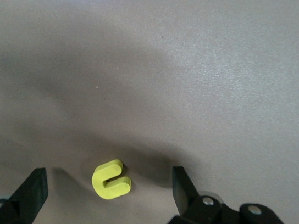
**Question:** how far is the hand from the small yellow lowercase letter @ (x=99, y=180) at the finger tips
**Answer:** Roughly 2.0 cm.

